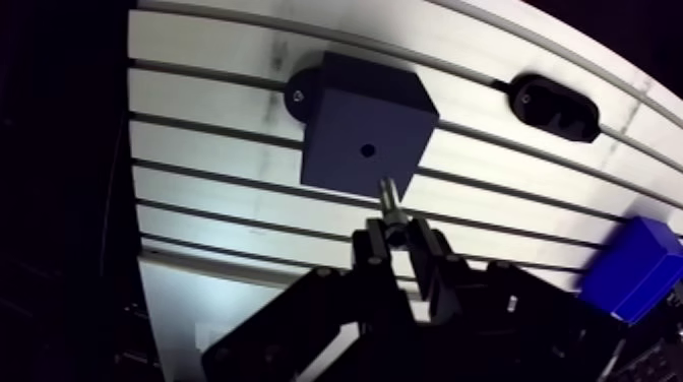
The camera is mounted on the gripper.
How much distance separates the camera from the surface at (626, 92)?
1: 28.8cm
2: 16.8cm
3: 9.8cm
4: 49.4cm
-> 1
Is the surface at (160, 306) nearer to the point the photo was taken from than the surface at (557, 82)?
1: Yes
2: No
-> 2
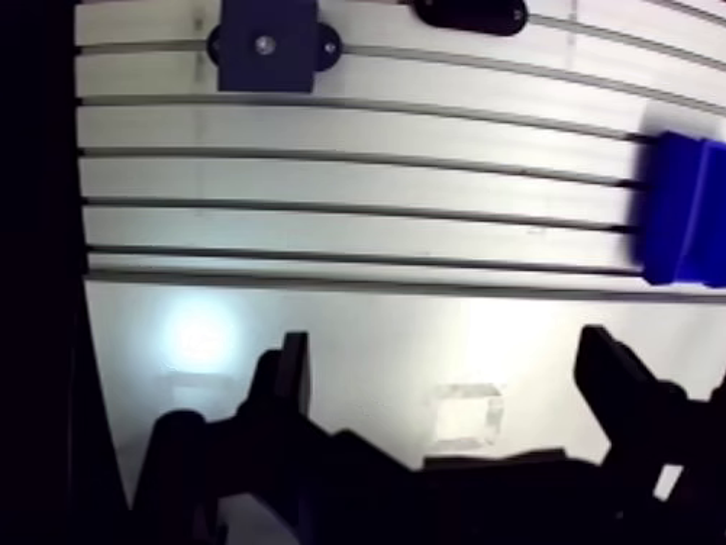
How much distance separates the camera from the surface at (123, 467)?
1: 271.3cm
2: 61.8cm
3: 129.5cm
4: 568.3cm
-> 2
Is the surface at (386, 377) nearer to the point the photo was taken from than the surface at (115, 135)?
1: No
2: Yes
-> 1
